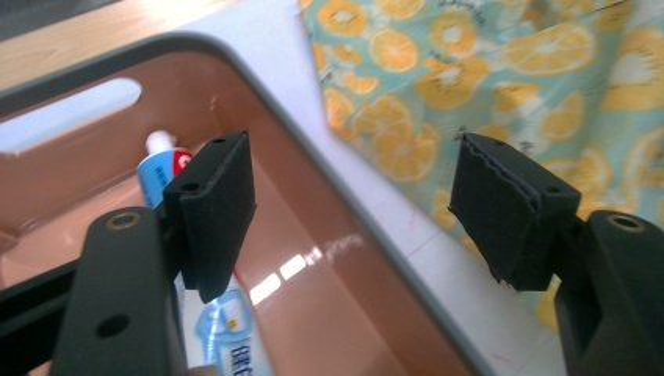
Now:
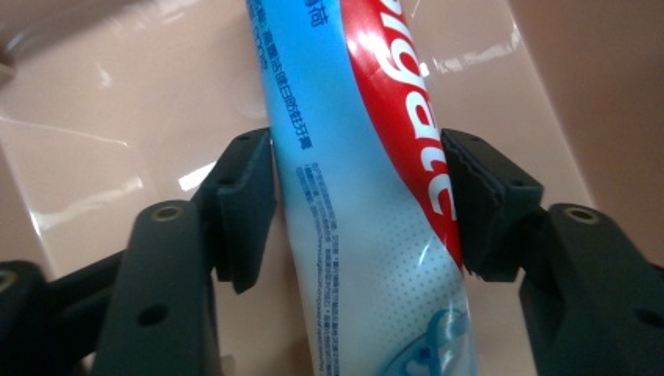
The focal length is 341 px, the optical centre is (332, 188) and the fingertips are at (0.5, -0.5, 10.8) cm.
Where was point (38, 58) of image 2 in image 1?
[34, 232]
